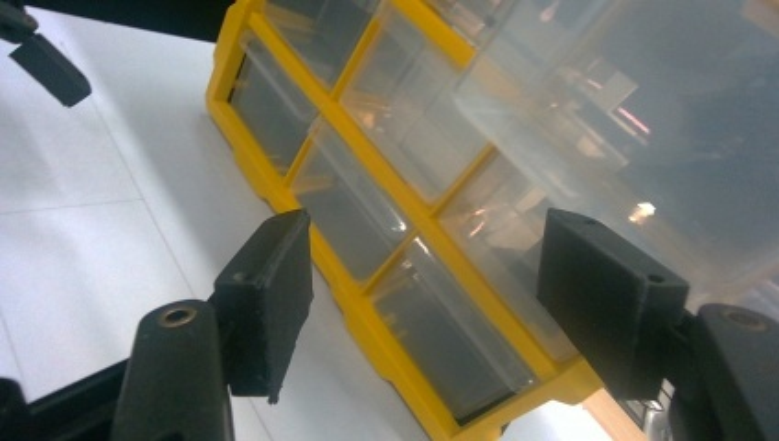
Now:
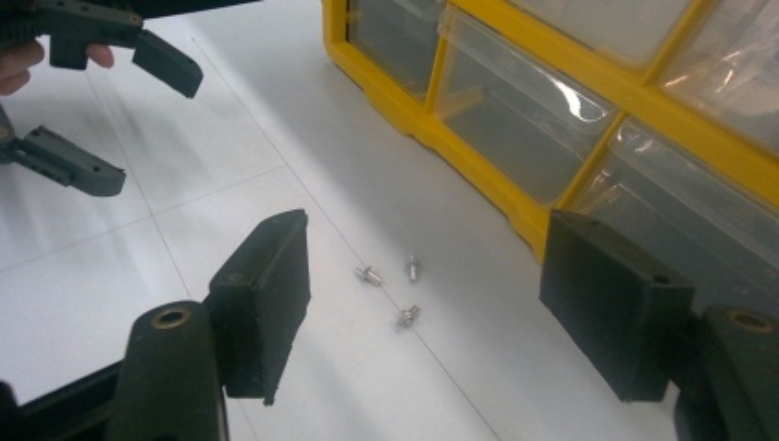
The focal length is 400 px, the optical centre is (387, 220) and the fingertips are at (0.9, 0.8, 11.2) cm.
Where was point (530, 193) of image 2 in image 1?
[349, 270]
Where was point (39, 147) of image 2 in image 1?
out of view
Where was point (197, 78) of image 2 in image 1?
[83, 92]
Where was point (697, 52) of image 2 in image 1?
[462, 204]
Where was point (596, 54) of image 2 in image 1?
[407, 187]
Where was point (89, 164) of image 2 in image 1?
out of view
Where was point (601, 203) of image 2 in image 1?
[400, 288]
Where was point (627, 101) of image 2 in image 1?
[419, 224]
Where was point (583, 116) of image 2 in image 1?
[392, 225]
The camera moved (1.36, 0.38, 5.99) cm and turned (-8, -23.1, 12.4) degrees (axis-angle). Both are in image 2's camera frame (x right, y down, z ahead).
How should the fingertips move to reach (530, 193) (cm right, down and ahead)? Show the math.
Same point in image 1: (349, 270)
Lens distortion: small, but the shift is too small to rely on once the turn is undone
Estimated depth ≈ 25.1 cm
Right of the camera = (x − centre x) × depth ÷ focal length = (530 − 387) × 25.1 ÷ 400 = 9.0 cm
Down from the camera = (y − centre y) × depth ÷ focal length = (193 − 220) × 25.1 ÷ 400 = -1.7 cm
From the fingertips = (right, down, depth) − fingertips = (9.0, -1.7, 25.1) − (0.9, 0.8, 11.2) = (8.1, -2.5, 13.9) cm
Between the fingers? no
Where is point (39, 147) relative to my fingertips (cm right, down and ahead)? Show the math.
Same point in image 1: out of view, so can't triangulate
Estimated depth ≈ 17.8 cm
Right of the camera = (x − centre x) × depth ÷ focal length = (39 − 387) × 17.8 ÷ 400 = -15.5 cm
Down from the camera = (y − centre y) × depth ÷ focal length = (147 − 220) × 17.8 ÷ 400 = -3.2 cm
From the fingertips = (right, down, depth) − fingertips = (-15.5, -3.2, 17.8) − (0.9, 0.8, 11.2) = (-16.4, -4.0, 6.6) cm
Between the fingers? no
